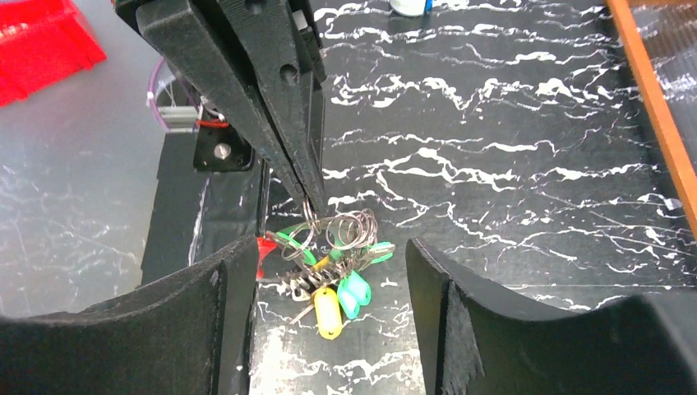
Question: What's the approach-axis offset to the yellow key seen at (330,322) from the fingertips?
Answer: 4.4 cm

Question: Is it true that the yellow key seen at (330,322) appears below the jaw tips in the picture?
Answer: yes

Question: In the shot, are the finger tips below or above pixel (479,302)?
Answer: above

